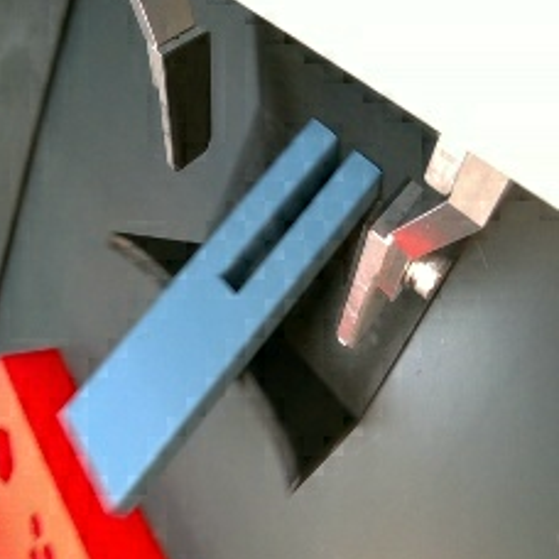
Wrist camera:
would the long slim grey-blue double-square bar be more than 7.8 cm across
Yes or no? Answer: No
